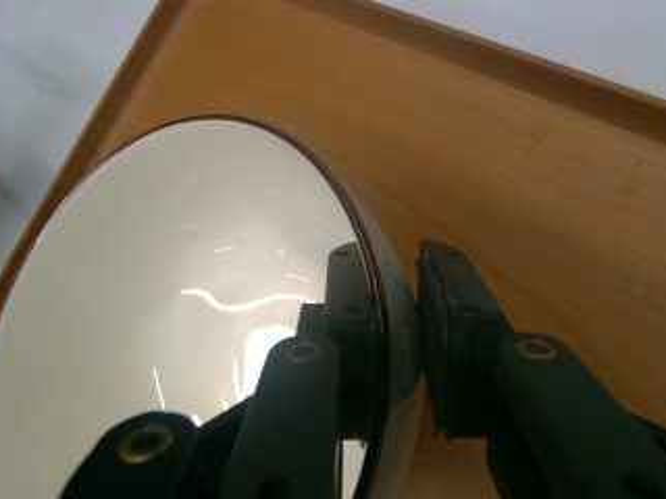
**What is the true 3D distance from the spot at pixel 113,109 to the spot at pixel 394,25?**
About 16.4 centimeters apart.

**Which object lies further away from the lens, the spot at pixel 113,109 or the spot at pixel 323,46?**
The spot at pixel 113,109 is further away.

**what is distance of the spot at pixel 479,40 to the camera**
The depth is 16.4 centimeters.

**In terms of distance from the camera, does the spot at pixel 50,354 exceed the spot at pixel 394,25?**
No

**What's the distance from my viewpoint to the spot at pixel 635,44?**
I'd say 15.4 centimeters.

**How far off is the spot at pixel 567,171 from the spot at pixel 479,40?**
My estimate is 5.8 centimeters.

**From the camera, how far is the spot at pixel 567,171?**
I'd estimate 15.3 centimeters.

